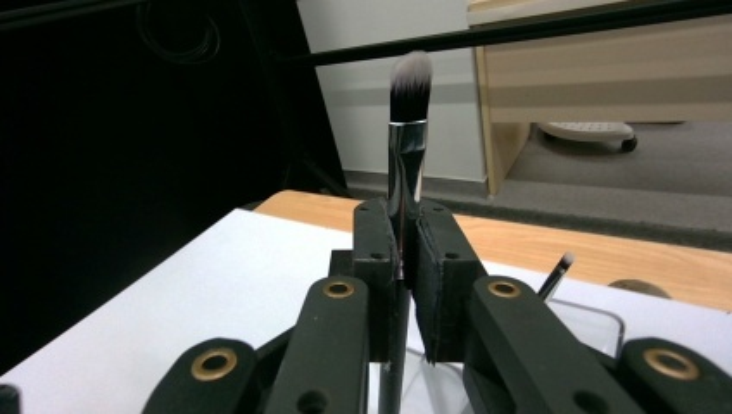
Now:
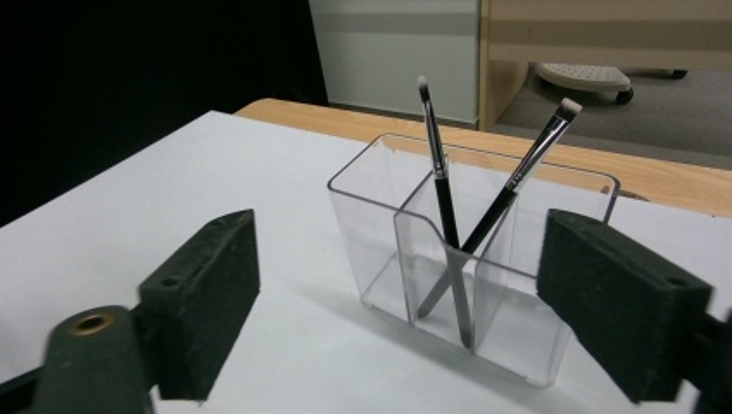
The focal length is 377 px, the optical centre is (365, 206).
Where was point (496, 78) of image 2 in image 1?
[500, 137]
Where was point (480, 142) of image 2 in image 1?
[491, 230]
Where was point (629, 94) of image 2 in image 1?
[633, 141]
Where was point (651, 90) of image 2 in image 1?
[655, 135]
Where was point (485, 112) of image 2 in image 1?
[494, 171]
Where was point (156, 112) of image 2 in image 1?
[179, 196]
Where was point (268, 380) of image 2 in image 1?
out of view
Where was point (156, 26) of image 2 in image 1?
[180, 119]
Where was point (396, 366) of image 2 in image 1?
out of view
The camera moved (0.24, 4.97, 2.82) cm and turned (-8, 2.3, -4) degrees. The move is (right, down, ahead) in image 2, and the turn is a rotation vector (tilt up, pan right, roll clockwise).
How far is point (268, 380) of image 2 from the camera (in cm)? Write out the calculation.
In image 1: out of view, so can't triangulate
Estimated depth ≈ 22.6 cm
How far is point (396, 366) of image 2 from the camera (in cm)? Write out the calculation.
In image 1: out of view, so can't triangulate
Estimated depth ≈ 22.1 cm
